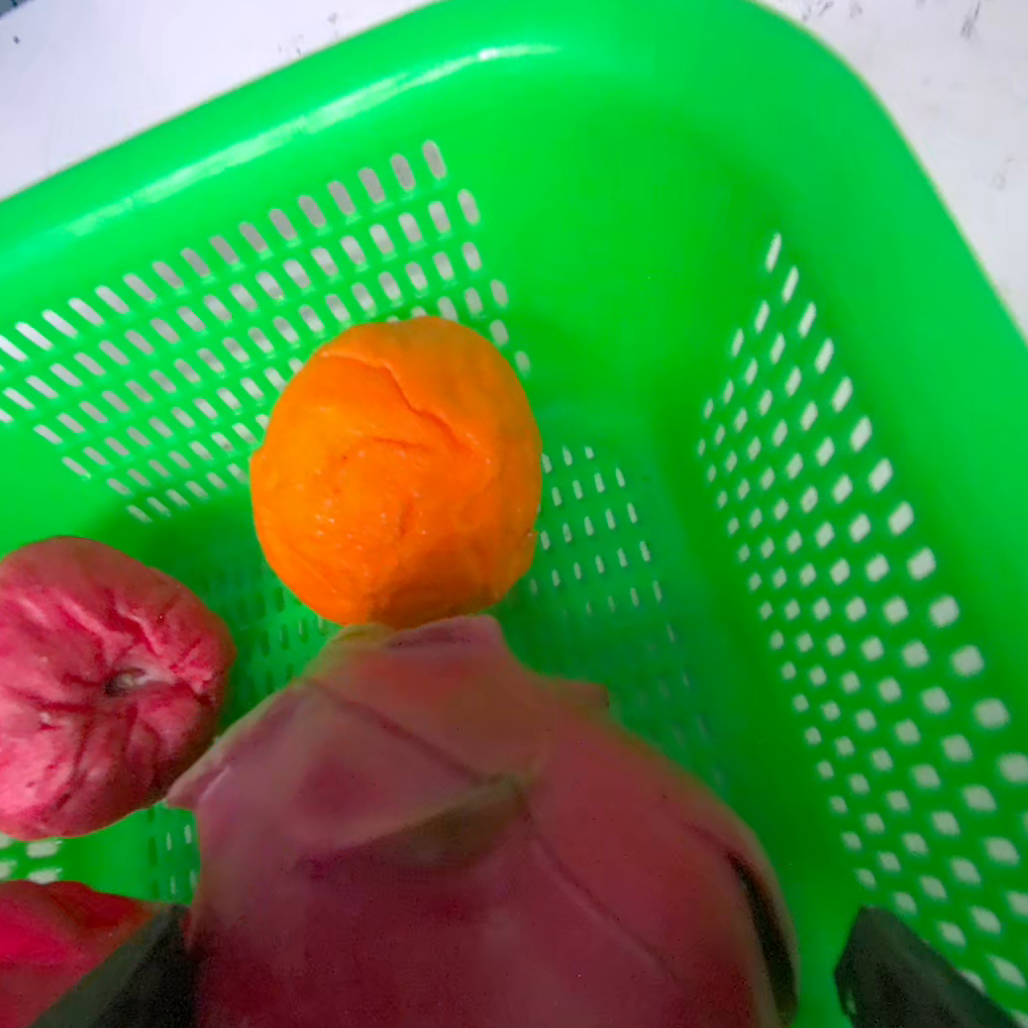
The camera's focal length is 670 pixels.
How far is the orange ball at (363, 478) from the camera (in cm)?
15.0
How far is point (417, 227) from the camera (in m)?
0.152
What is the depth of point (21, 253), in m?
0.141
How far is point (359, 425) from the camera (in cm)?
13.7
